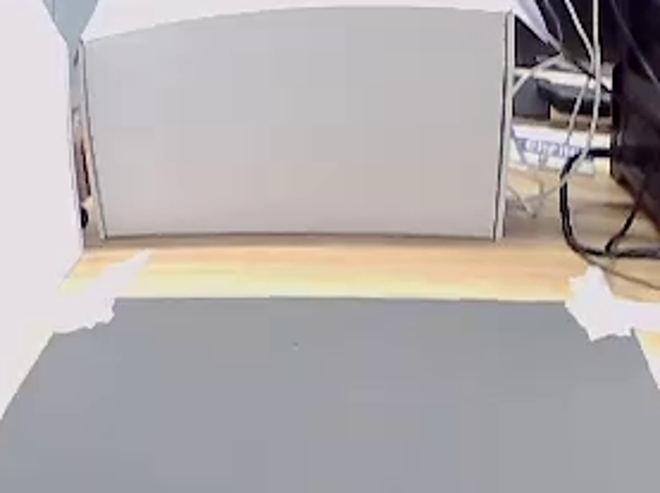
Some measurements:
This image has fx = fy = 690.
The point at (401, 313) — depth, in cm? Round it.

43 cm.

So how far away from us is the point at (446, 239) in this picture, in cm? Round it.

52 cm.

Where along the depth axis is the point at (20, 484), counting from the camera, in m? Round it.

0.30 m.

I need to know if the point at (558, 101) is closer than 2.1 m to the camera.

Yes.

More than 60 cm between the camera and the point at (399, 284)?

No.

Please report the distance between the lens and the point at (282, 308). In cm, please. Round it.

44 cm.

